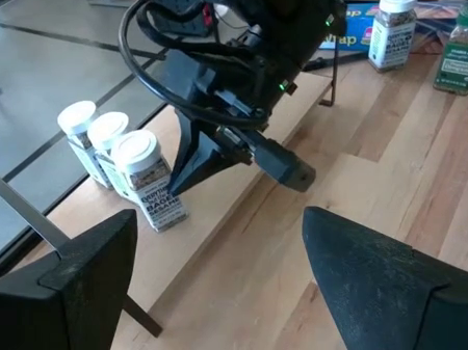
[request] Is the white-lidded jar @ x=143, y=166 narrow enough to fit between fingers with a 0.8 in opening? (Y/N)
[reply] N
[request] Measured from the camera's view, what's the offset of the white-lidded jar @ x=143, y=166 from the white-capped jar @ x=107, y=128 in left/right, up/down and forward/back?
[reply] 1.6 in to the right, 1.5 in down and 1.5 in back
